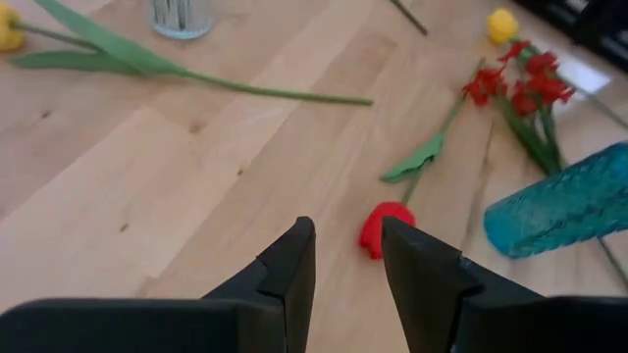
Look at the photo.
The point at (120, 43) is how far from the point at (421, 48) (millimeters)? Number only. 323
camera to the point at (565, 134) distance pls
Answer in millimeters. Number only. 402
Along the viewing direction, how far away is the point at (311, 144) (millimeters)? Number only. 277
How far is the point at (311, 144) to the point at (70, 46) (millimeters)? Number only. 205
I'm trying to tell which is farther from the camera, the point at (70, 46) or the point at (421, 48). point at (421, 48)
